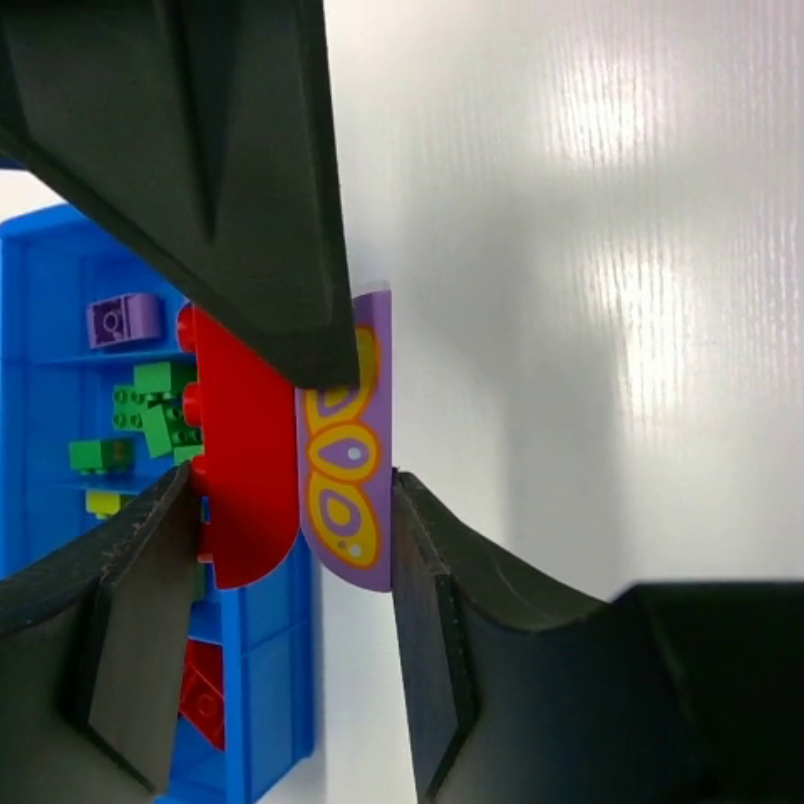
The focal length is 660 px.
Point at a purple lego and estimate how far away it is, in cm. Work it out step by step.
Position in the image: (123, 319)
Edge pixels: (121, 296), (128, 341)
Size in the image = sqrt((128 - 121)^2 + (341 - 296)^2) = 46 px
Real size: about 3.1 cm
Distance from the camera = focal length * real size / size in the image = 660 * 3.1 / 46 = 44.5 cm
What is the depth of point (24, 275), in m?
0.437
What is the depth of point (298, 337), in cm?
11.6
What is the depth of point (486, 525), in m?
0.351
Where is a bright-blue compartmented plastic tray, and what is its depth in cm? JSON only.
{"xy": [59, 263], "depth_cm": 46.1}
